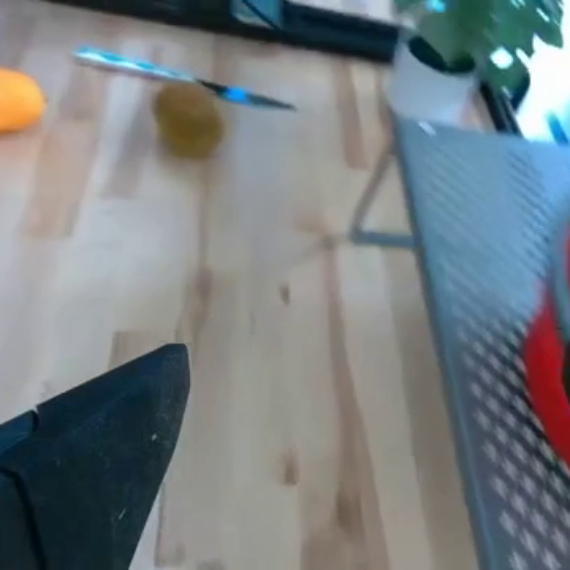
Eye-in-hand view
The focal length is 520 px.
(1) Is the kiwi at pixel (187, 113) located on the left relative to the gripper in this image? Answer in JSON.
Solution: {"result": true}
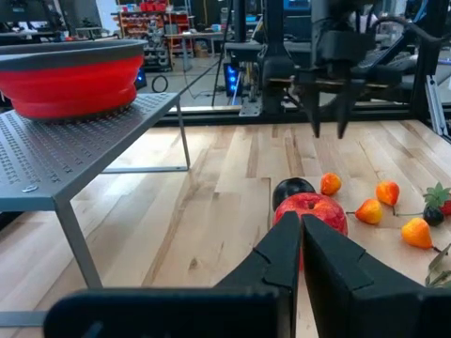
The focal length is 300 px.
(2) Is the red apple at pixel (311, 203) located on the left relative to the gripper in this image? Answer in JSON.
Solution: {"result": false}
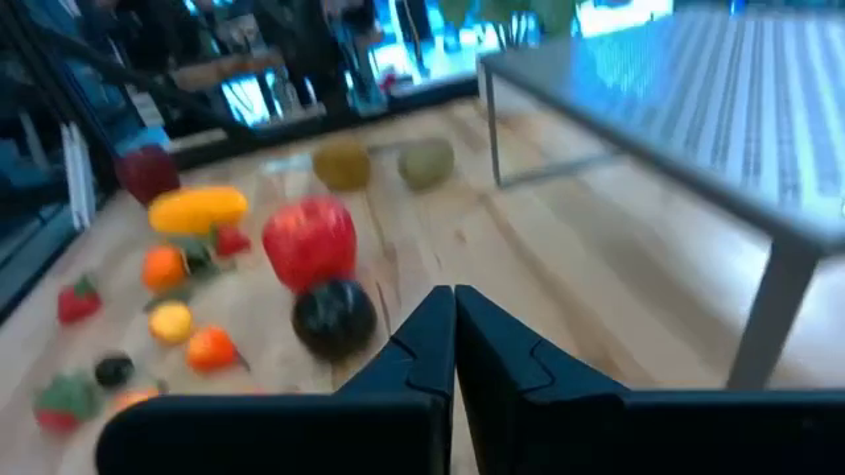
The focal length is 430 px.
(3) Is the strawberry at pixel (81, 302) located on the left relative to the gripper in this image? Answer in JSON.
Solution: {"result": true}
